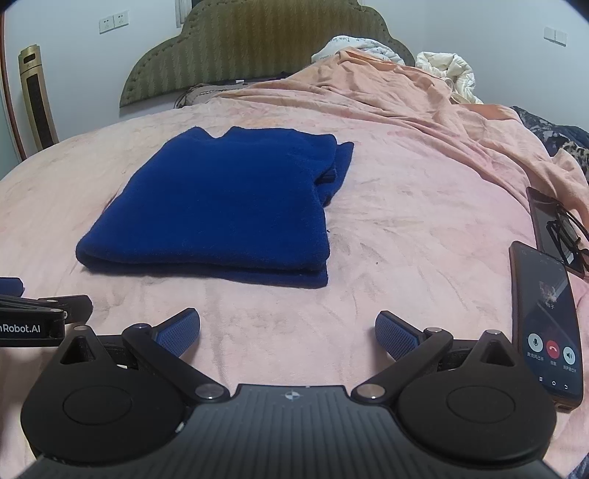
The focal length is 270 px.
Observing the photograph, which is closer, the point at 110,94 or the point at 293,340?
the point at 293,340

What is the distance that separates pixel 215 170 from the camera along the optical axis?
250 millimetres

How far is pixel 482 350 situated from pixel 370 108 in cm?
51.7

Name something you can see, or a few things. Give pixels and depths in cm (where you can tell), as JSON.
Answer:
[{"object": "green headboard", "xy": [258, 52], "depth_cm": 129.0}, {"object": "lit call screen", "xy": [549, 324]}, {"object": "garment", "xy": [221, 206], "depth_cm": 20.9}, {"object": "rumpled orange blanket", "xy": [423, 96], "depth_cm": 54.6}]

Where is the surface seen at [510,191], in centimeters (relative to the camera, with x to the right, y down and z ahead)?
(29.6, -7.4, 27.7)

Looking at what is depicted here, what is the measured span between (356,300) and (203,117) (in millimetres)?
553

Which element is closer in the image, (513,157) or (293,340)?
(293,340)

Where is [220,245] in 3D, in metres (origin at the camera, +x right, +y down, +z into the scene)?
(-0.048, -0.001, 0.181)

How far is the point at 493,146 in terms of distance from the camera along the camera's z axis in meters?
0.345

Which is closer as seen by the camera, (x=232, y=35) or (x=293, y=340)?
(x=293, y=340)

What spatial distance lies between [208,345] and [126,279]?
94mm

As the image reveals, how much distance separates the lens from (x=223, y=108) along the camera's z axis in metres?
0.604

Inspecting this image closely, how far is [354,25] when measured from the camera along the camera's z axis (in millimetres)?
1355

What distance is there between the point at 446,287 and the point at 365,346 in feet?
0.265

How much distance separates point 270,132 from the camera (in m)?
0.355

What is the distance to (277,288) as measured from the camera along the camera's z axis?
0.179 m

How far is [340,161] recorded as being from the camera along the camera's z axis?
0.301 metres

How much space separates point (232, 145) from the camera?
1.008ft
